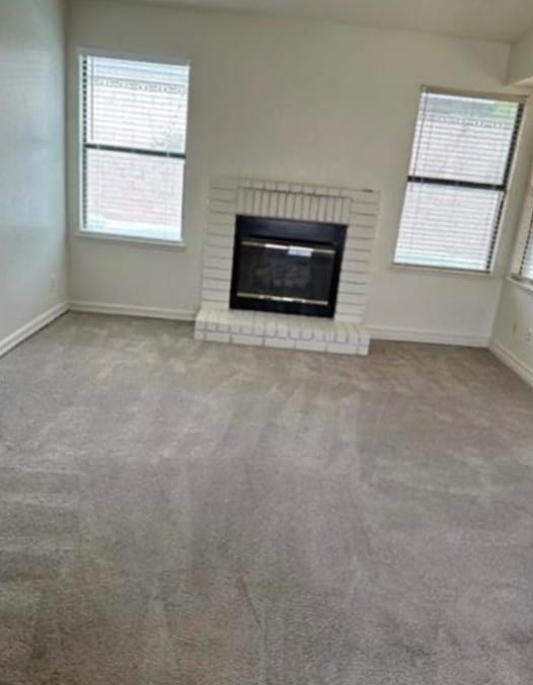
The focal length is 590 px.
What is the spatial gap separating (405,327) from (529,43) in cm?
233

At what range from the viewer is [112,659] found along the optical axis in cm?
167

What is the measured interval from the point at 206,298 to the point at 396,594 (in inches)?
131

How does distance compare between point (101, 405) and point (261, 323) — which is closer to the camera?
point (101, 405)

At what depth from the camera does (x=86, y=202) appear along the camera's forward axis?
15.9 feet

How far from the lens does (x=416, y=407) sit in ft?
12.2

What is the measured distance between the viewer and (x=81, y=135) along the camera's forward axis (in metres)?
4.68

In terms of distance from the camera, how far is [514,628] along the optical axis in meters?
1.95

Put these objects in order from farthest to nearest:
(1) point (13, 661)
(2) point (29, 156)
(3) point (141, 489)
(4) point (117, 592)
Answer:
1. (2) point (29, 156)
2. (3) point (141, 489)
3. (4) point (117, 592)
4. (1) point (13, 661)

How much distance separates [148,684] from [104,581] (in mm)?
434

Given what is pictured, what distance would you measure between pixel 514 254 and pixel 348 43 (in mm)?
2169

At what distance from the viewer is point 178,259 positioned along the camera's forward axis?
4.95 meters

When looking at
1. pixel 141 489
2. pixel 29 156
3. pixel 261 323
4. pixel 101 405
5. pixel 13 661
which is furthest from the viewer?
pixel 261 323

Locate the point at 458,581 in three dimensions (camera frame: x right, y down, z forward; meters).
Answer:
(0.70, 0.87, 2.15)

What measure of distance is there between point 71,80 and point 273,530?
12.7 ft

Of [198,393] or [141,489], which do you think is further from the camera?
[198,393]

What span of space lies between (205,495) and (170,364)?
1.64 m

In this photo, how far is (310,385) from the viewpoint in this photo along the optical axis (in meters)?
3.92

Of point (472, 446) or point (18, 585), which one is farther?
point (472, 446)

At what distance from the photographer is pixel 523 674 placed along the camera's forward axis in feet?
5.81

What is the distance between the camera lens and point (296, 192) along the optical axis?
15.5 feet

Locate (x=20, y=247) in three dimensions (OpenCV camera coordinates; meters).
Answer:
(-1.66, -0.64, 3.98)

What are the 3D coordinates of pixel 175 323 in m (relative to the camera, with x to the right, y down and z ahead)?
(-0.77, -0.16, 4.98)
